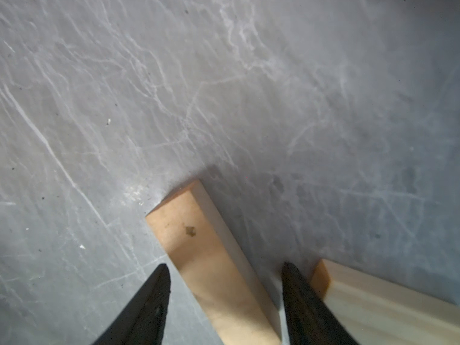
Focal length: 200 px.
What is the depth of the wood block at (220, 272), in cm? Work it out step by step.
Actual span ~ 2.8 cm
Endpoints: (191, 290), (245, 257)
Apparent span = sqrt((245 - 191)**2 + (290 - 257)**2) = 63 px
Distance from the camera = focal length * actual span / apparent span = 200 * 2.8 / 63 = 8.9 cm
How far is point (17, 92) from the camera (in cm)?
10.3
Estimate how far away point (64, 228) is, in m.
0.114
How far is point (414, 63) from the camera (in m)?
0.073
